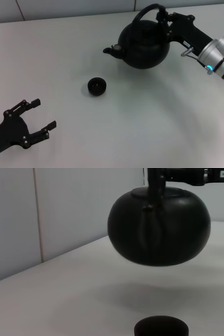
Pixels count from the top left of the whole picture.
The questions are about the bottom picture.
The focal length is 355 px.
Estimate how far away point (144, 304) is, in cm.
45.5
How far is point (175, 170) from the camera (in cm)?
44.8
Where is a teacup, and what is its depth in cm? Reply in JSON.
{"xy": [160, 333], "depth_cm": 35.2}
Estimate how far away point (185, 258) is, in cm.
41.2
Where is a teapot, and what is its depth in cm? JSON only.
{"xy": [159, 225], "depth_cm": 39.2}
